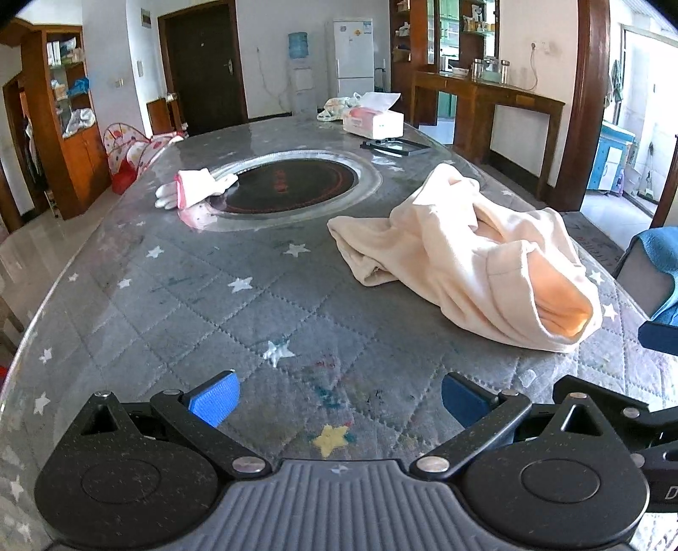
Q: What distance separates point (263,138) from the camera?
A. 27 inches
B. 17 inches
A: A. 27 inches
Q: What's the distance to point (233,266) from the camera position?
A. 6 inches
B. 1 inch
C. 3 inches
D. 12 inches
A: D. 12 inches
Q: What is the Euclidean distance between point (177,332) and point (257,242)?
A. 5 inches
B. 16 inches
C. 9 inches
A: A. 5 inches
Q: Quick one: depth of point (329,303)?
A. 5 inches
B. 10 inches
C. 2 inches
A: B. 10 inches
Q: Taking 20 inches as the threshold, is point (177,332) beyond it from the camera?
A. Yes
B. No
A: B. No
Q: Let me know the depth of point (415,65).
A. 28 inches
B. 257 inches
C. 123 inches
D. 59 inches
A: C. 123 inches
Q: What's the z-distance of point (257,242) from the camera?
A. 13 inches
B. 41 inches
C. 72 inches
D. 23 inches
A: A. 13 inches
